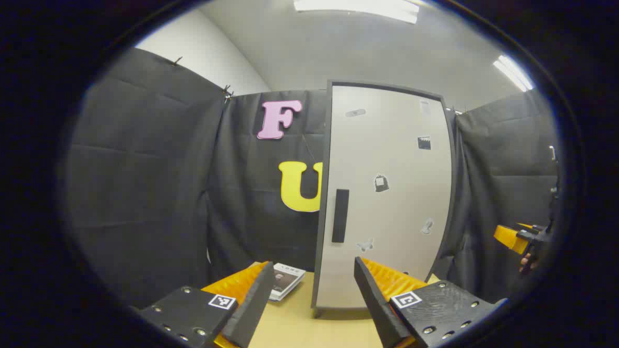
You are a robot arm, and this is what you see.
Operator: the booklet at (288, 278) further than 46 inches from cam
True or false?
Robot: false
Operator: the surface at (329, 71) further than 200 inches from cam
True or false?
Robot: false
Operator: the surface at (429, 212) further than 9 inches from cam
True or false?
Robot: true
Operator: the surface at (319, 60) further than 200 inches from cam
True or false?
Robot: false
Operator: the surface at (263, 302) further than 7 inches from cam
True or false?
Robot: false
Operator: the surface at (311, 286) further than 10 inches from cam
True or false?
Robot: true
